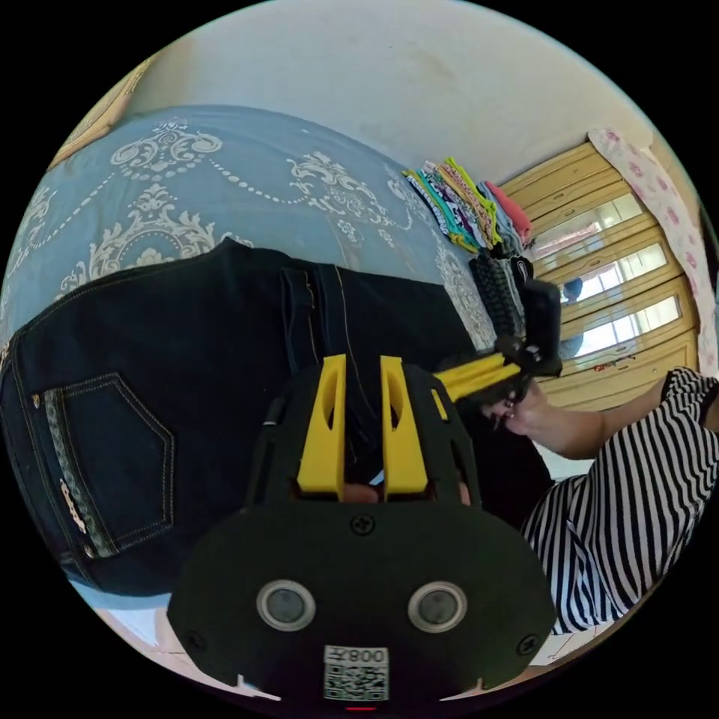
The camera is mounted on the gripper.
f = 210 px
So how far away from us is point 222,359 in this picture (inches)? About 7.5 in
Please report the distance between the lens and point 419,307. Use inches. About 16.9 in
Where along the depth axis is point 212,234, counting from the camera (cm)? About 22.5 cm
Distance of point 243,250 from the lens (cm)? About 22.2 cm
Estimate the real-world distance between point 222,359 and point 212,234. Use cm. About 20.8 cm
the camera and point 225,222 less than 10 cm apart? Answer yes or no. No
